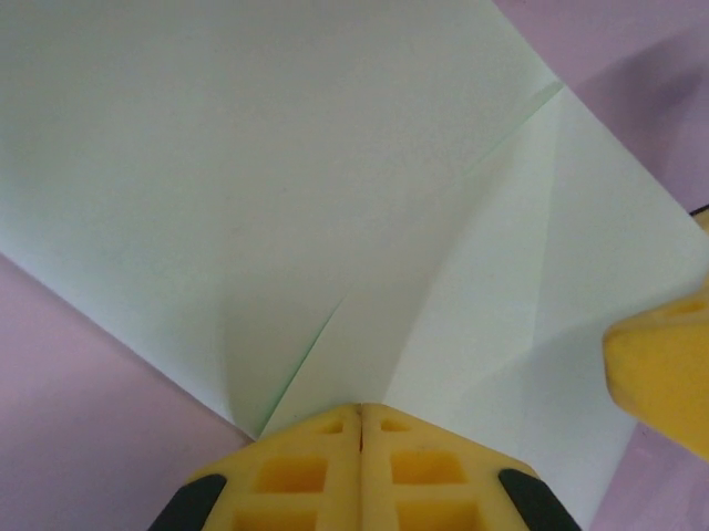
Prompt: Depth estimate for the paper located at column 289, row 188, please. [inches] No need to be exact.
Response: I'd estimate 3 inches.

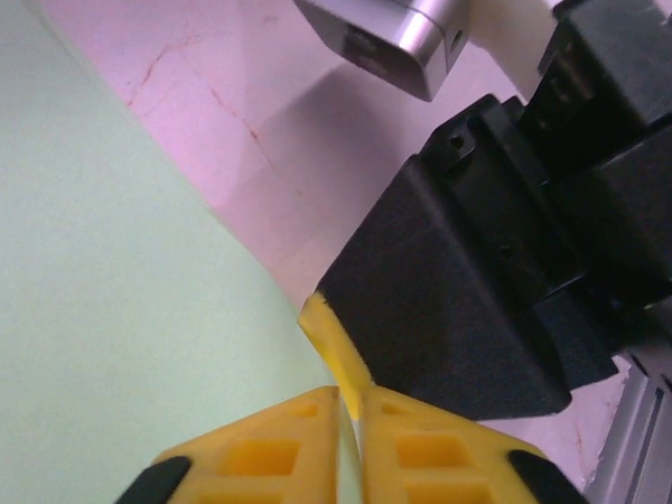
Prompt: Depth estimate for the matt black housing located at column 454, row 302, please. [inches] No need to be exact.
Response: I'd estimate 4 inches.

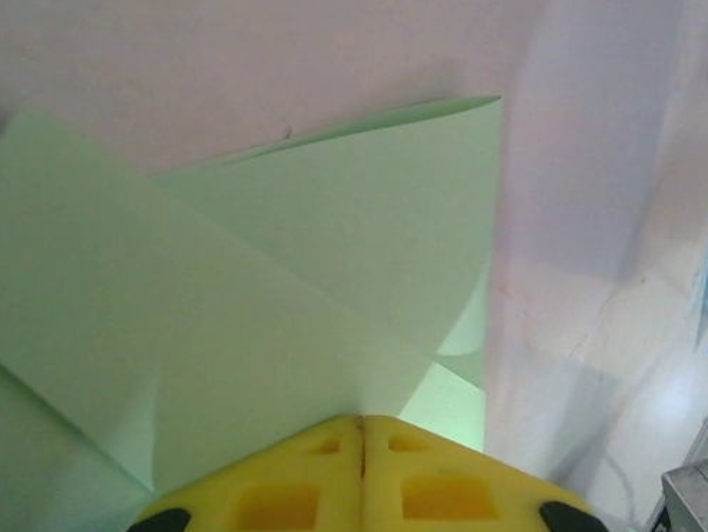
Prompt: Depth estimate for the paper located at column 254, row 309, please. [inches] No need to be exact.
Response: I'd estimate 3 inches.

